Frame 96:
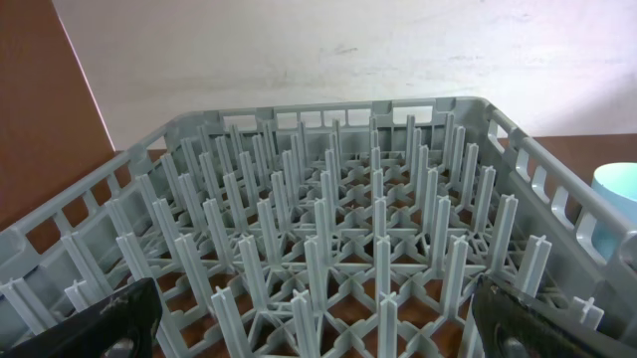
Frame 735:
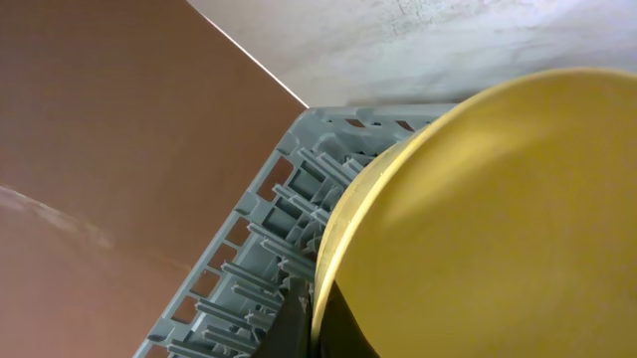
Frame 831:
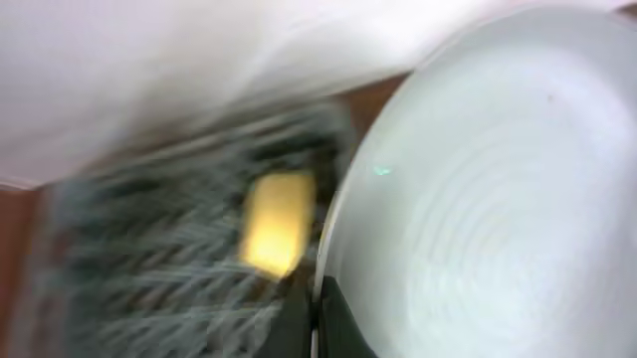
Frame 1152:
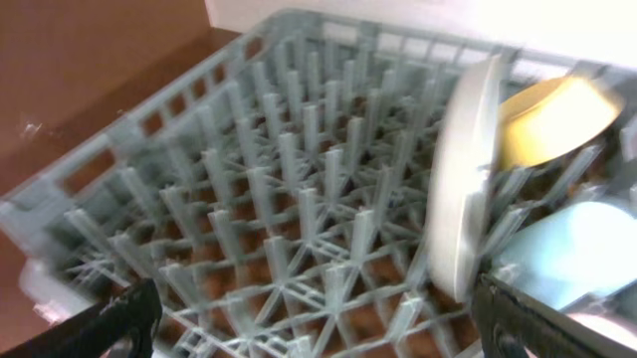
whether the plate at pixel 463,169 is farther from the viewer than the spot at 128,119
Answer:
No.
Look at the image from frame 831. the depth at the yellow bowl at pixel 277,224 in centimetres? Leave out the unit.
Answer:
33.2
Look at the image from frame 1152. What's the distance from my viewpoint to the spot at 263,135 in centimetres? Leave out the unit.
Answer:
47.4
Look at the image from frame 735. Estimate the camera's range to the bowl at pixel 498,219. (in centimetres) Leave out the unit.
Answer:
13.8
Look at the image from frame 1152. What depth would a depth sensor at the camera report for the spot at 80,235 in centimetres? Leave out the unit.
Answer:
33.0
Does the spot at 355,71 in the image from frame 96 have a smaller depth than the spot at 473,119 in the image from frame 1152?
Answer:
No.
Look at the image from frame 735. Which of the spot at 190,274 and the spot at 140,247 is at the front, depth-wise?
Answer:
spot at 190,274
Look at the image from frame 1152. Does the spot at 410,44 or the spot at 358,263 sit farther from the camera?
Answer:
spot at 410,44
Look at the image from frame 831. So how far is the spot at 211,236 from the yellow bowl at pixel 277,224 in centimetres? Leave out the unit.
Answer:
16.8
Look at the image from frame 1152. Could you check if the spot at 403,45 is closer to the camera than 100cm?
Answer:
Yes.
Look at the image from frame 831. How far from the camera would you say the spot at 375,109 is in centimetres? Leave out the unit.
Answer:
44.5
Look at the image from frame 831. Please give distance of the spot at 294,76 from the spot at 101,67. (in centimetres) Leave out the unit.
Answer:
24.9
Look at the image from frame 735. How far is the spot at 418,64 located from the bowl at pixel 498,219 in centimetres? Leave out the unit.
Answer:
26.4
